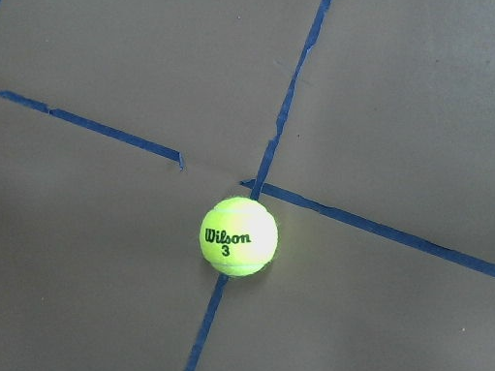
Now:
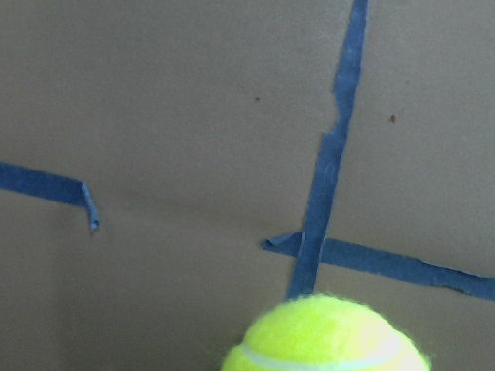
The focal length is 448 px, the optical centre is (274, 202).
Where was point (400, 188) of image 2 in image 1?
[297, 165]
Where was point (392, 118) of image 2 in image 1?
[298, 135]
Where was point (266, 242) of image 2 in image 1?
[241, 182]
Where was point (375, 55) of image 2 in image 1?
[295, 108]
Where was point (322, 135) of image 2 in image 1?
[268, 140]
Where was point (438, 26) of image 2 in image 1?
[324, 96]
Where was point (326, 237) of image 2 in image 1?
[264, 182]
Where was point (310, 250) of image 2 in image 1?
[257, 186]
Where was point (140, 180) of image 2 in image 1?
[199, 153]
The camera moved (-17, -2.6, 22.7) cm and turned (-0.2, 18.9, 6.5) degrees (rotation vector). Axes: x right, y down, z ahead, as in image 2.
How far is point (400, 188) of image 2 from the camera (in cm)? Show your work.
In image 1: (297, 165)
Lens distortion: small
Without the rotation = (297, 165) rotated by (0.2, -18.9, -6.5) degrees = (141, 168)
Shift in x = 141 - 400 = -259 px
Pixels from centre = 141 - 274 = -133 px
Depth = (focal length * move right - pixels from centre * move ahead) / shift = (448 * (-17) - (-133) * 22.7) / (-259) = (-7616 - (-3019.1)) / (-259) = -4596.9 / (-259) = 17.7 cm
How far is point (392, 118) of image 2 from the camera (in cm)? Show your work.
In image 1: (298, 135)
Lens distortion: small
Without the rotation = (298, 135) rotated by (0.2, -18.9, -6.5) degrees = (139, 137)
Shift in x = 139 - 392 = -253 px
Pixels from centre = 139 - 274 = -135 px
Depth = (focal length * move right - pixels from centre * move ahead) / shift = (448 * (-17) - (-135) * 22.7) / (-253) = (-7616 - (-3064.5)) / (-253) = -4551.5 / (-253) = 18.0 cm
